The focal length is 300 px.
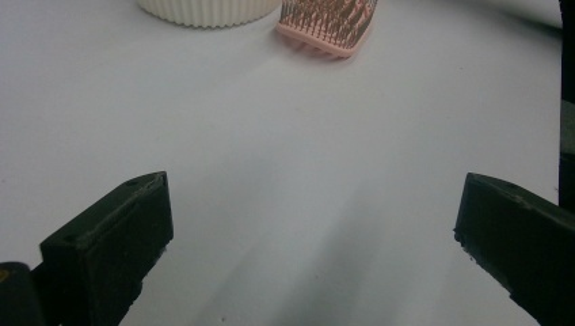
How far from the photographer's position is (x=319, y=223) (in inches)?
6.16

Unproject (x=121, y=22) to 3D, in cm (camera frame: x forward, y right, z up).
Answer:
(23.8, -13.6, 11.5)

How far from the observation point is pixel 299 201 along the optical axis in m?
0.163

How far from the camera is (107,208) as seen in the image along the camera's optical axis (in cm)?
6.7

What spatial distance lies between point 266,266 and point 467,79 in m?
0.246

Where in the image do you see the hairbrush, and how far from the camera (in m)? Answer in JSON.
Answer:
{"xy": [328, 23], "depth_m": 0.249}

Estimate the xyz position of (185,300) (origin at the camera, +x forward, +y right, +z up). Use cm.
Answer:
(12.5, -4.4, -5.9)

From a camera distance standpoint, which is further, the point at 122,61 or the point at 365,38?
the point at 365,38

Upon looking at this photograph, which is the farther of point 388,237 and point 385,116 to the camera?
point 385,116

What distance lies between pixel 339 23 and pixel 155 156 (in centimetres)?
18.5

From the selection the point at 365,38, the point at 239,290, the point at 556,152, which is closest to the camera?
the point at 239,290

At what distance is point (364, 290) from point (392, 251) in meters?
0.027

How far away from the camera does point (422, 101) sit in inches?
9.24

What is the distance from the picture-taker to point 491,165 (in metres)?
0.203

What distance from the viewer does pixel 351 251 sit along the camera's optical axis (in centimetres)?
15.0

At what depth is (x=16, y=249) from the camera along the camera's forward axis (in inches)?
5.05

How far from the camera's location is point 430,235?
16.2cm

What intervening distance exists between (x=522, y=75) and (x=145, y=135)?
33.6 centimetres
